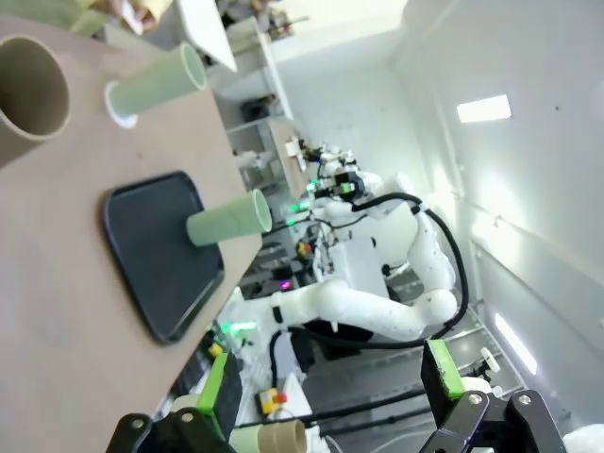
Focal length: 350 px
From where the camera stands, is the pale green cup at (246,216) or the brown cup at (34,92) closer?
the brown cup
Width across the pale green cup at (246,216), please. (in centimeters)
6.8 cm
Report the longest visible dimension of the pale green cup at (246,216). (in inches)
7.0 in
